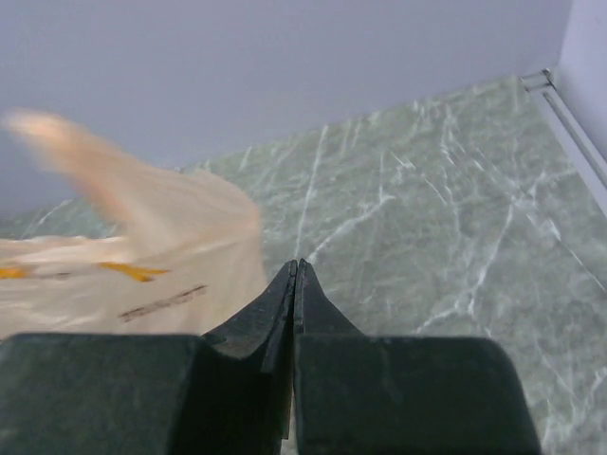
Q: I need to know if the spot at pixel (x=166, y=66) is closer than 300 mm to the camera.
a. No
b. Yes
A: a
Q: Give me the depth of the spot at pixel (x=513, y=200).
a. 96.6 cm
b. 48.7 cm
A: b
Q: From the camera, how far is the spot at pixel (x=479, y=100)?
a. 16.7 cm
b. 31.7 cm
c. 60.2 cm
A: c
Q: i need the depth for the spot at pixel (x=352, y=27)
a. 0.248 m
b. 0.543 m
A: b
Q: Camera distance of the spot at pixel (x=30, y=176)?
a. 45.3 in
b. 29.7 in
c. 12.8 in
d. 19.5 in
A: b
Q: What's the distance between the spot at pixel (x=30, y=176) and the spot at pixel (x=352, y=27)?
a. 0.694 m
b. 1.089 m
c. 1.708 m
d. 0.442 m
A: a
